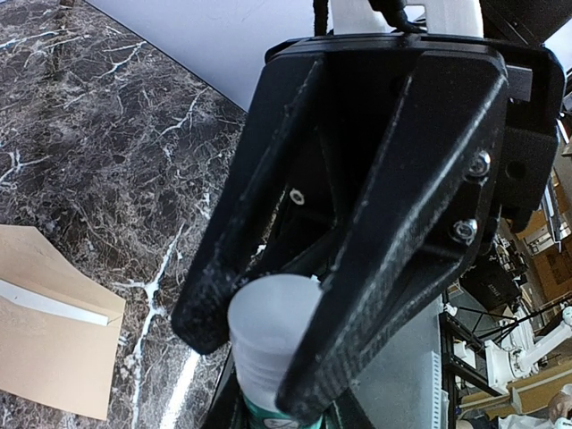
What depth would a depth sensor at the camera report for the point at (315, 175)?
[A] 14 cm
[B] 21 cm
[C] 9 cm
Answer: [C] 9 cm
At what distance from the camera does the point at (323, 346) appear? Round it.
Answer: 5 cm
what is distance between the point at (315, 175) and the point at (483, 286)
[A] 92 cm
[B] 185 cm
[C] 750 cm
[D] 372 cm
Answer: [D] 372 cm
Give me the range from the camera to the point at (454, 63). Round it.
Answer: 5 cm
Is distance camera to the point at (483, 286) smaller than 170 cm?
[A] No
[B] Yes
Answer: [A] No
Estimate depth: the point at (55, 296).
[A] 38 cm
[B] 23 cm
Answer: [B] 23 cm
